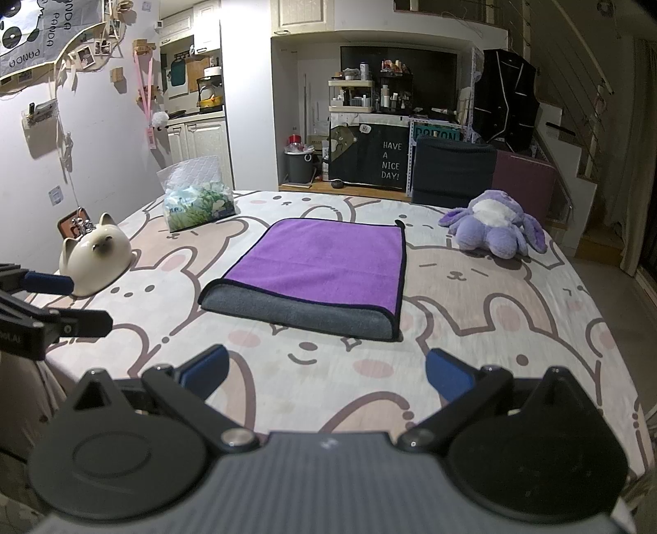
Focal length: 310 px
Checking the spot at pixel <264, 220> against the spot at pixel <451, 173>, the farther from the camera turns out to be the spot at pixel <451, 173>.
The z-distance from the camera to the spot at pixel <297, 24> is 160.3 cm.
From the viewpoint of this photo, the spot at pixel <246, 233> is 65.6 cm away.
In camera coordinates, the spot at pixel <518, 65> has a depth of 135.2 cm.
